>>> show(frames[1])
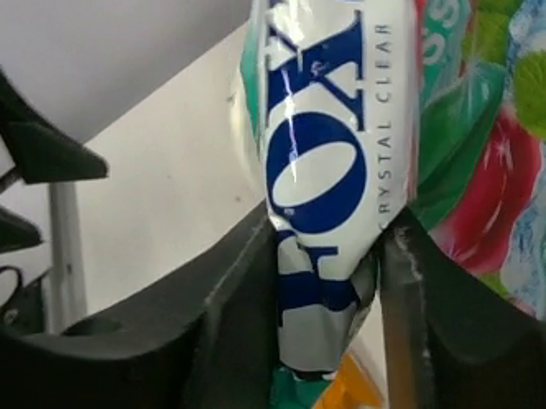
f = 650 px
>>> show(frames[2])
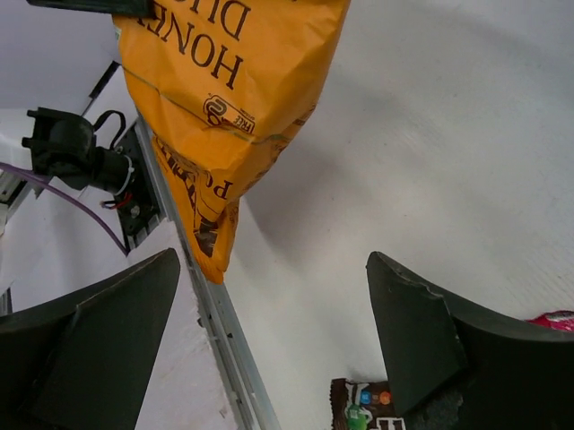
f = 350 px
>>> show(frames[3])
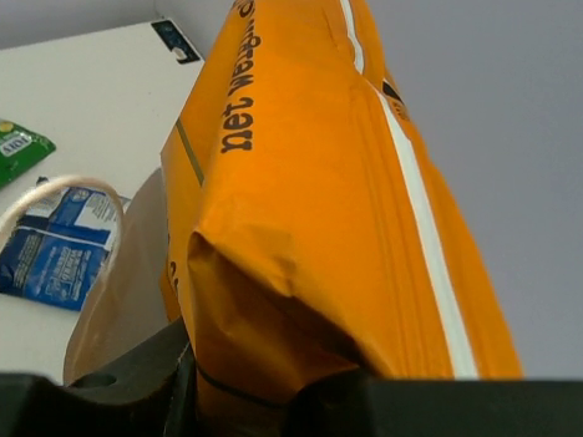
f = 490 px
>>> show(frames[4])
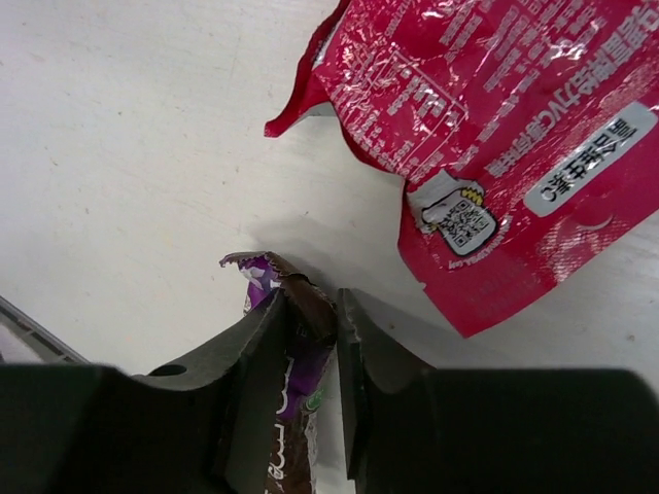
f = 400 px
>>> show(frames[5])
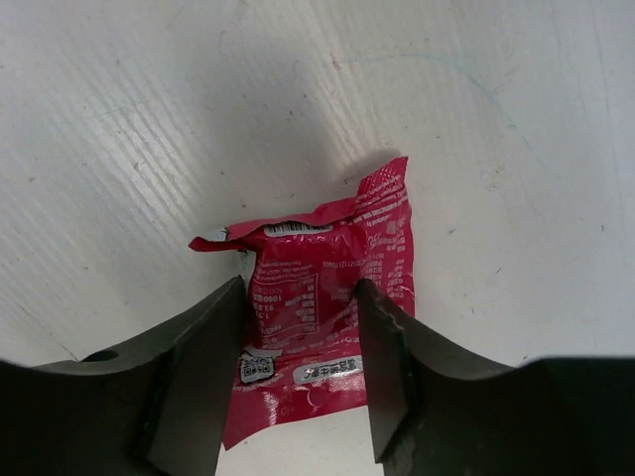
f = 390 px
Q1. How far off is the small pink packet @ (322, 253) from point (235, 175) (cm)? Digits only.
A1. 4

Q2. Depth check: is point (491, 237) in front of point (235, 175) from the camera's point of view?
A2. no

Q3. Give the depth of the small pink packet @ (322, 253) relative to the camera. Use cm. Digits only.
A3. 13

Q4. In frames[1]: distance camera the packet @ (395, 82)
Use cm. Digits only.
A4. 12

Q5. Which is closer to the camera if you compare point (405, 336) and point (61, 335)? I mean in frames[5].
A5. point (405, 336)

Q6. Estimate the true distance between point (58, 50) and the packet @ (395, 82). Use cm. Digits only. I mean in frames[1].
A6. 80

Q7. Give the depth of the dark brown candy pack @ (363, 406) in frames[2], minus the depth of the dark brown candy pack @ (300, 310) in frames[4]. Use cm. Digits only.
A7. 11

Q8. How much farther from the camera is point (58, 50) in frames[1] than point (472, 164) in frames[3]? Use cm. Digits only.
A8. 43

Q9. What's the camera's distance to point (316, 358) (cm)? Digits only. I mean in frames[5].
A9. 15

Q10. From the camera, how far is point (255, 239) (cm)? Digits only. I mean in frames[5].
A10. 12

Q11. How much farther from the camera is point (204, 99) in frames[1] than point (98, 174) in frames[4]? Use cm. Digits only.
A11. 60

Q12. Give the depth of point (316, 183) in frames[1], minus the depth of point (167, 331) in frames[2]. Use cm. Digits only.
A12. -30

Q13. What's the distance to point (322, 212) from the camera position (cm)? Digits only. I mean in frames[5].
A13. 14

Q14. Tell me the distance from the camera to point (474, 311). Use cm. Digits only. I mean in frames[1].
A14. 8

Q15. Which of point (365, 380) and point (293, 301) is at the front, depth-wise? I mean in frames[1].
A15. point (293, 301)

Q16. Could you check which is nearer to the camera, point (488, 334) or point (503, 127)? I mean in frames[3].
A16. point (488, 334)

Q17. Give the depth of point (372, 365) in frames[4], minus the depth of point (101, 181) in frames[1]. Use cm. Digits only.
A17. -77

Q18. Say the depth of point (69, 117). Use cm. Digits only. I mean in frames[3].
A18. 63

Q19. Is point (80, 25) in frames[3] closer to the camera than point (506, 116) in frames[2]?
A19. no

